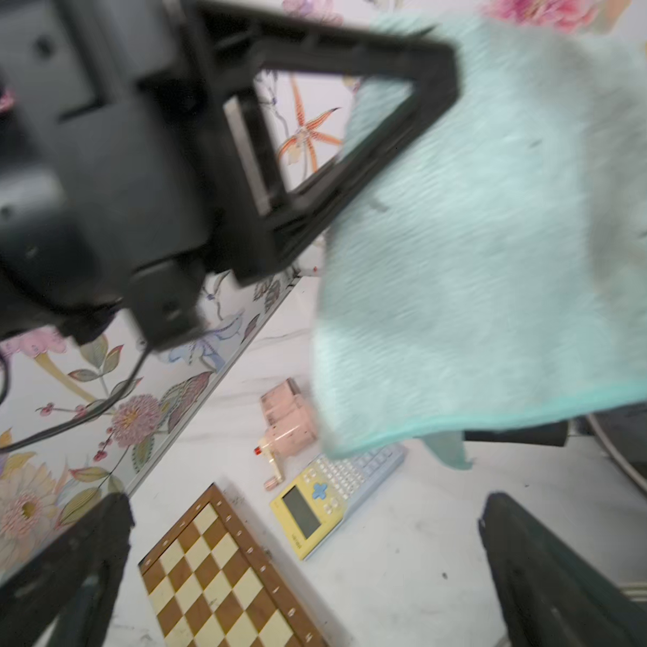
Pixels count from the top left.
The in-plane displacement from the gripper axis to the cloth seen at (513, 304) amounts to 75 mm right and 31 mm up.
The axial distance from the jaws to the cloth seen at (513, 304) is 57 mm.
